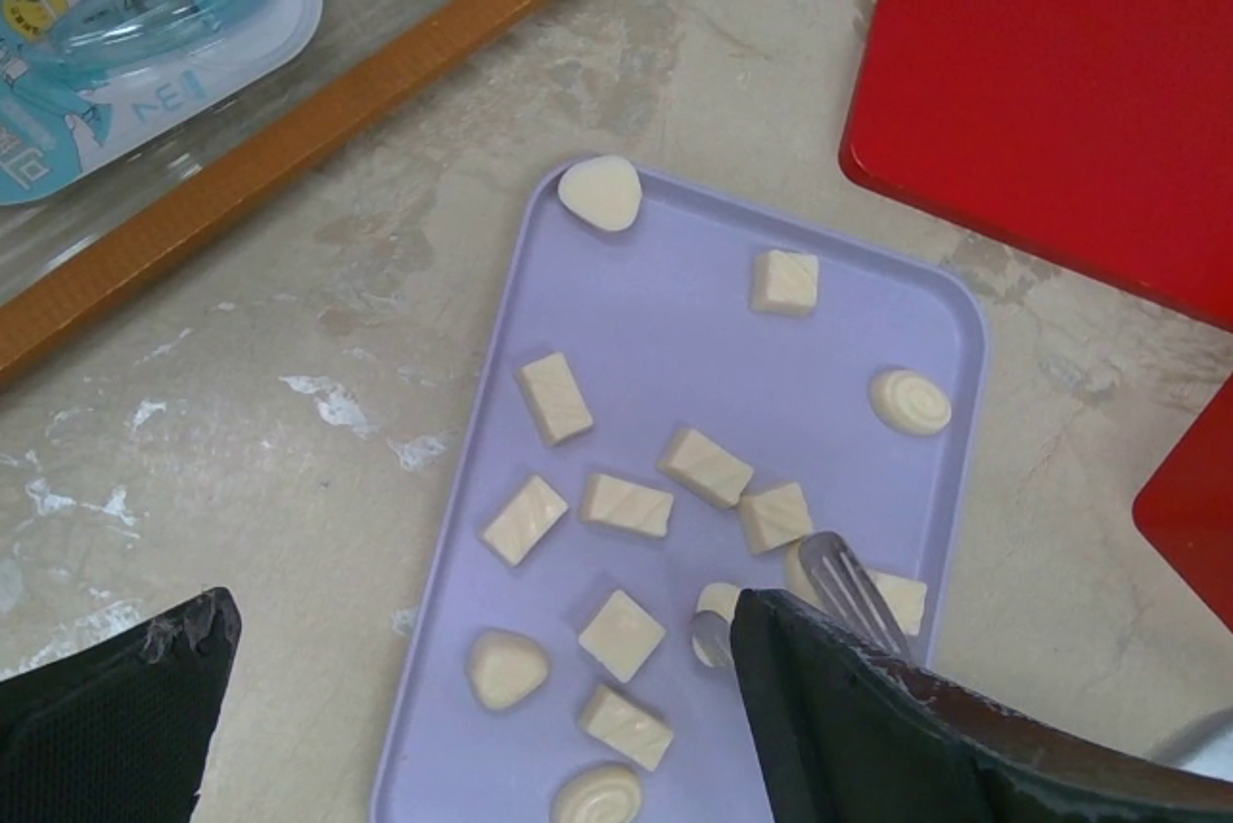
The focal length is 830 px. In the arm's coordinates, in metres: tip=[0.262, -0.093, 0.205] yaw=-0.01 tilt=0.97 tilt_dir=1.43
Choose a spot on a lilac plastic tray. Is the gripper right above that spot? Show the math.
Lilac plastic tray: pixel (631, 298)
Going straight down, the gripper lands at: (440, 587)
Offset right in the image: about 0.080 m
Offset up in the image: about 0.123 m
Image right, in the arm's axes = (cos(yaw), sin(yaw)) = (cos(-0.01), sin(-0.01)) = (1.000, -0.010)
Image up, in the arm's axes = (-sin(yaw), cos(yaw)) = (0.010, 1.000)
Move = offset right * image right + offset up * image up = 0.080 * (1.000, -0.010) + 0.123 * (0.010, 1.000) = (0.081, 0.122) m
New position = tip + move = (0.262, -0.093) + (0.081, 0.122) = (0.343, 0.029) m
Distance to move = sqrt(0.081^2 + 0.122^2) = 0.146 m
Lined up (within 0.02 m)? 0.146 >= 0.02, so no
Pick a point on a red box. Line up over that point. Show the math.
Red box: pixel (1207, 503)
Going straight down, the gripper lands at: (440, 587)
Offset right in the image: about 0.333 m
Offset up in the image: about 0.036 m
Image right, in the arm's axes = (cos(yaw), sin(yaw)) = (cos(-0.01), sin(-0.01)) = (1.000, -0.010)
Image up, in the arm's axes = (-sin(yaw), cos(yaw)) = (0.010, 1.000)
Move = offset right * image right + offset up * image up = 0.333 * (1.000, -0.010) + 0.036 * (0.010, 1.000) = (0.333, 0.033) m
New position = tip + move = (0.262, -0.093) + (0.333, 0.033) = (0.595, -0.060) m
Distance to move = sqrt(0.333^2 + 0.033^2) = 0.335 m
Lined up to begin with (within 0.02 m)? 0.335 >= 0.02, so no
